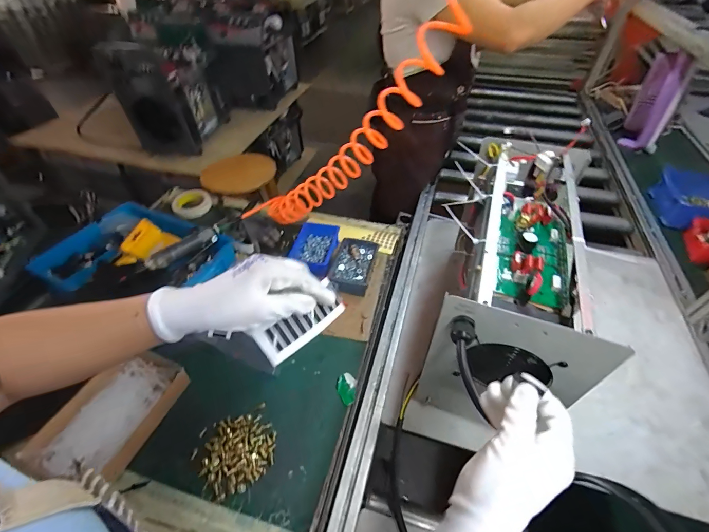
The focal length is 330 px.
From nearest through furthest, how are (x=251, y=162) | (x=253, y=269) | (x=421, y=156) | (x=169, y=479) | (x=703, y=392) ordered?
(x=253, y=269) < (x=169, y=479) < (x=703, y=392) < (x=421, y=156) < (x=251, y=162)

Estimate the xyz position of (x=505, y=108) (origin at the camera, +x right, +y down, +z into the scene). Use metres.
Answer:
(0.784, -0.816, 1.703)

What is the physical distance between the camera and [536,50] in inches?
71.20

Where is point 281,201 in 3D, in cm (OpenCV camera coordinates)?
(-18.1, -15.9, 81.1)

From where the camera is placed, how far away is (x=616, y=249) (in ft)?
2.989

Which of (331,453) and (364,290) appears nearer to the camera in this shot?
(331,453)

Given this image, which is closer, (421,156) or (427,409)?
(427,409)

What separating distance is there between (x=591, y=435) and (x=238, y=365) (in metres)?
0.651

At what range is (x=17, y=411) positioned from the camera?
1.765ft

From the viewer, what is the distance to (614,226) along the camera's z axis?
1.038m

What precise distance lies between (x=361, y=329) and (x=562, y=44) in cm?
202.8

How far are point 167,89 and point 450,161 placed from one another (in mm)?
1260

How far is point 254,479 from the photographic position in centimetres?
51.3

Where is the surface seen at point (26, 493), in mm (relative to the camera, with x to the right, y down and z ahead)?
(-218, 151, 219)

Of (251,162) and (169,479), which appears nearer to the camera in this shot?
(169,479)

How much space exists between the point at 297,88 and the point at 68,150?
1433 millimetres

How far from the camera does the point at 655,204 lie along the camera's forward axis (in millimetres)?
1077

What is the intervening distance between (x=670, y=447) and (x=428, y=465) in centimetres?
42.2

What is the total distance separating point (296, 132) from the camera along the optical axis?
2425 millimetres

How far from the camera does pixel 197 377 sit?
0.631m

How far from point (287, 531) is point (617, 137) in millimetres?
1829

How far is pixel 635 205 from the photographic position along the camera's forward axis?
107.8cm

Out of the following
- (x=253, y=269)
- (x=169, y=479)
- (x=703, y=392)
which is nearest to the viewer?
(x=253, y=269)
